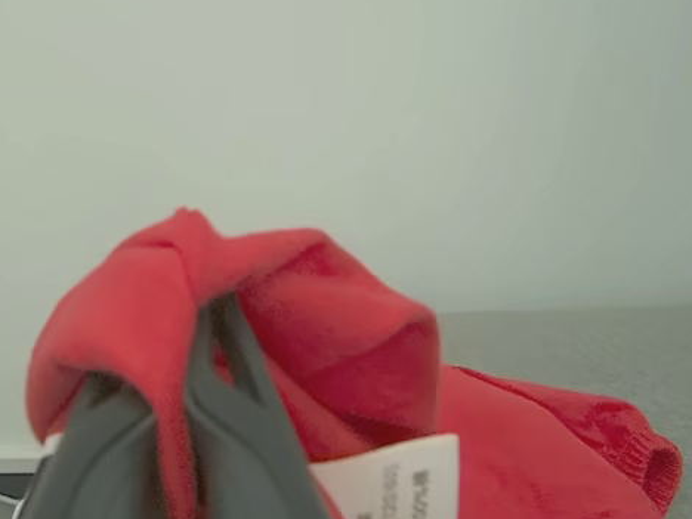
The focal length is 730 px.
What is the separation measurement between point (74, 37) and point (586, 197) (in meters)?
0.432

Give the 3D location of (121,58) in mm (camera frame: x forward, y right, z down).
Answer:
(556, -174, -161)

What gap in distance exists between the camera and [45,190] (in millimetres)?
598

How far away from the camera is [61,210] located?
0.609 m

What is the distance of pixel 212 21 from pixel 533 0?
235mm

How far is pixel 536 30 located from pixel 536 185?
126mm

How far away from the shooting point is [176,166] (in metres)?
0.604

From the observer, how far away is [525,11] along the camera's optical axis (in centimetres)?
58.2

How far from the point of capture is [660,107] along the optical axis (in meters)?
0.628

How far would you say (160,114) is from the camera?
1.910ft

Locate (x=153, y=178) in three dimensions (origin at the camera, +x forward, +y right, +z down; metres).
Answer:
(0.607, -0.161, -0.069)

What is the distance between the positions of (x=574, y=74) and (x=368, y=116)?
6.01 inches

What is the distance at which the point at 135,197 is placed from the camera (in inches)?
24.12

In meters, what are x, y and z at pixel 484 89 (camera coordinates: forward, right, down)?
(0.606, 0.103, -0.132)

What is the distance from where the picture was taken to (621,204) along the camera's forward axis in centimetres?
66.4

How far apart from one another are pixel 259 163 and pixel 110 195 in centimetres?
13.2

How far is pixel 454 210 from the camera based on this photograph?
2.145ft

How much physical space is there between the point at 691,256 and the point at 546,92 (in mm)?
195
